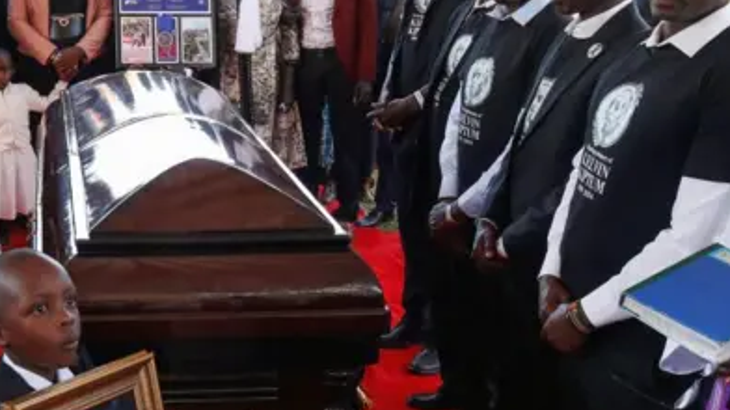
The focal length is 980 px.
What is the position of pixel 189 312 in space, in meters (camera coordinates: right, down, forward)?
(-0.35, 0.21, 1.90)

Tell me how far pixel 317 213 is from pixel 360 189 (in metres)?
3.98

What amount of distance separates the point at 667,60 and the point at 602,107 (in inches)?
7.5

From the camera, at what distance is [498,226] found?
2823mm

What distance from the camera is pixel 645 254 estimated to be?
2.10 metres

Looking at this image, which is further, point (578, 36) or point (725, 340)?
point (578, 36)

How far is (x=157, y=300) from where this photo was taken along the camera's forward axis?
1885 mm

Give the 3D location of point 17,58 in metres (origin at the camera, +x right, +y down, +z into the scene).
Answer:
(-1.86, -0.79, 5.11)

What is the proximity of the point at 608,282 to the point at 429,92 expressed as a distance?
5.36 ft

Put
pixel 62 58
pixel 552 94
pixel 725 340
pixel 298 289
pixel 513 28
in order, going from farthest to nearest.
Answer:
1. pixel 62 58
2. pixel 513 28
3. pixel 552 94
4. pixel 298 289
5. pixel 725 340

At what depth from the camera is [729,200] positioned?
2.01m

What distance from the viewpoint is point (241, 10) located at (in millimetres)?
5572

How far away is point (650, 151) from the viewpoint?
2.09 meters

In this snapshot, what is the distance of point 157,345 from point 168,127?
0.85m

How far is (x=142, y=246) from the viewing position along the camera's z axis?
1.99 metres

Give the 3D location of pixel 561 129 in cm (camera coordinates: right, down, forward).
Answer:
(49, -19, 253)

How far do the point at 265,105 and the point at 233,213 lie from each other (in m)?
3.77

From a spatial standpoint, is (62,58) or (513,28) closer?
(513,28)

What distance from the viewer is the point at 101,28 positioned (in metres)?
5.00

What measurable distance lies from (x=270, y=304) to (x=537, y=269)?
1.00 meters

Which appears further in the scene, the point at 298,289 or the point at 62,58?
the point at 62,58

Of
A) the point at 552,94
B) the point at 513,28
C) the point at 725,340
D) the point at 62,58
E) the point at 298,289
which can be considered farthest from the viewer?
the point at 62,58

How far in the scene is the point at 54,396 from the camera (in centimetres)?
151
